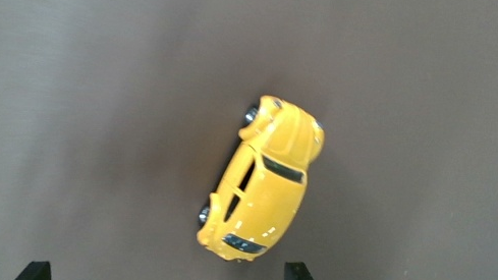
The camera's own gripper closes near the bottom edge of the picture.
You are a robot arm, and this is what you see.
forward distance from the fingertips along the approach axis to the car at (264, 181) ... 59 mm
sideways and up-down gripper shift to the car at (264, 181) ... right: 50 mm / up: 22 mm
